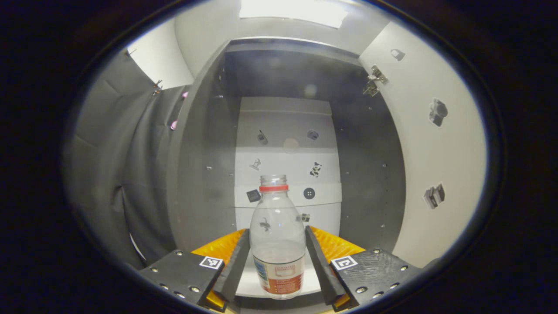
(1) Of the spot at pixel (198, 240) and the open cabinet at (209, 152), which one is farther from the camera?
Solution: open cabinet at (209, 152)
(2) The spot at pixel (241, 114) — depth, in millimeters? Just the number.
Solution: 496
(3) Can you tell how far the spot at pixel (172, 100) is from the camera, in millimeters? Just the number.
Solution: 682
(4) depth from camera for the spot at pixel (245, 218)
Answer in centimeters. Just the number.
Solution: 40.0
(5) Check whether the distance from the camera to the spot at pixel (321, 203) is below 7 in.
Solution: no
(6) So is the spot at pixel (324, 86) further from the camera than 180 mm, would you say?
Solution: yes
